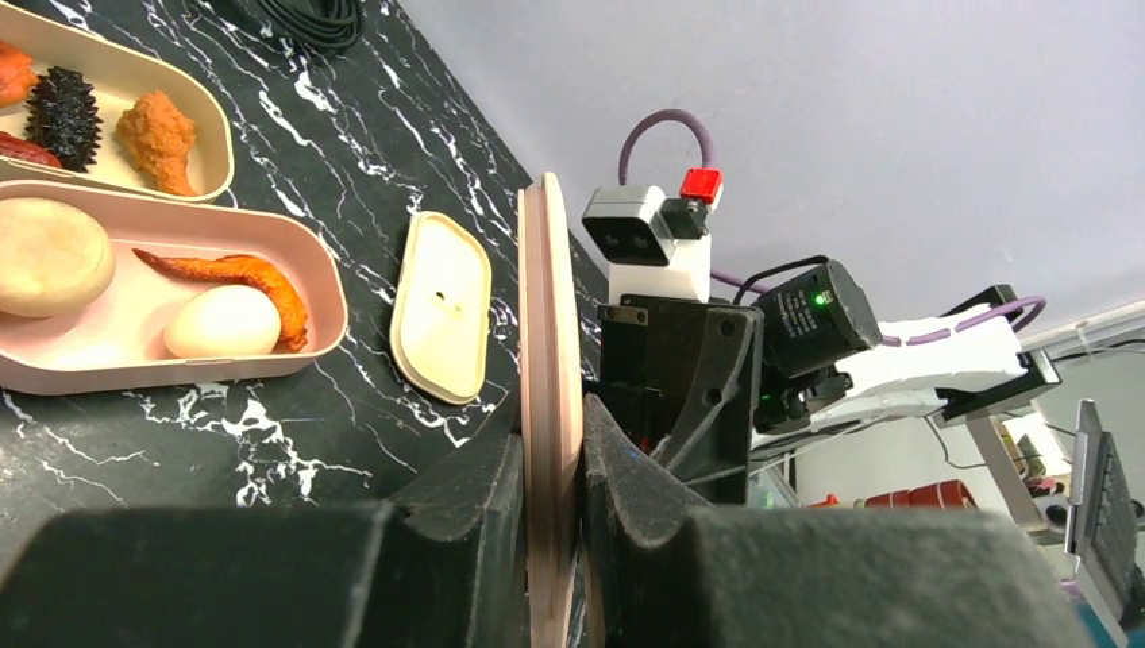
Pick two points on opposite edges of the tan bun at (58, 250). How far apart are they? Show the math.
True span ~ 5.7 cm
Edge pixels: (58, 201), (58, 315)
Apparent span = 315 - 201 = 114 px
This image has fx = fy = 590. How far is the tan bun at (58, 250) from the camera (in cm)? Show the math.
Distance from the camera = focal length * true span / apparent span = 590 * 5.7 / 114 = 29.5 cm
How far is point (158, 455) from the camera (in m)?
0.313
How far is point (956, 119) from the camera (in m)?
0.621
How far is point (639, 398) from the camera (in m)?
0.315
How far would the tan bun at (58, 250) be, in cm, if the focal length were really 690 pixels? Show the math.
Distance from the camera = focal length * true span / apparent span = 690 * 5.7 / 114 = 34.5 cm
